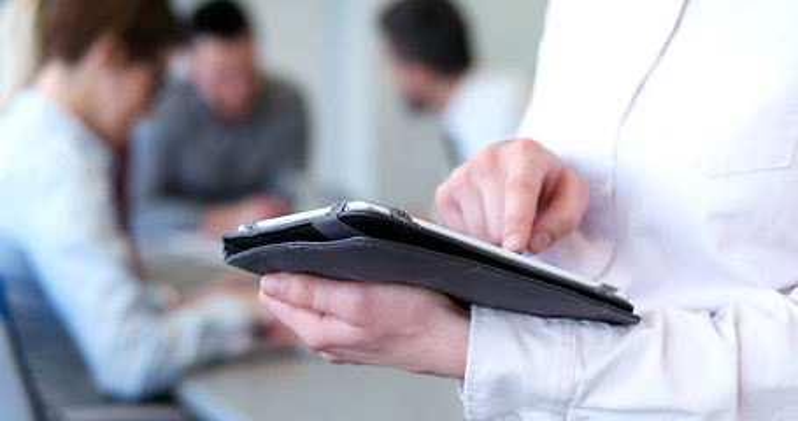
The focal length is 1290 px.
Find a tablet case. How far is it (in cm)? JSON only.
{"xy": [420, 264], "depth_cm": 68.4}
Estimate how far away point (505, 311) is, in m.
0.760
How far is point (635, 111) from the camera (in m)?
0.832
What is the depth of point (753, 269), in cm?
80.5
